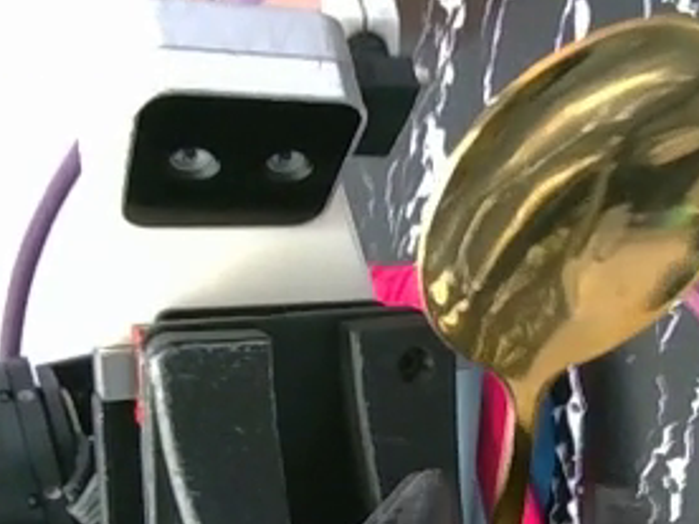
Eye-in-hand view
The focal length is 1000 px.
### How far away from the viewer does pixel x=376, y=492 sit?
19.7 cm

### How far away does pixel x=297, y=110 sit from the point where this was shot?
19.4 cm

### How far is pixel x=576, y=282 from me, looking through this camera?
12.1 cm

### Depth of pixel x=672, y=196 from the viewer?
11.6 cm

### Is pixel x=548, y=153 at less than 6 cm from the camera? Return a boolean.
false

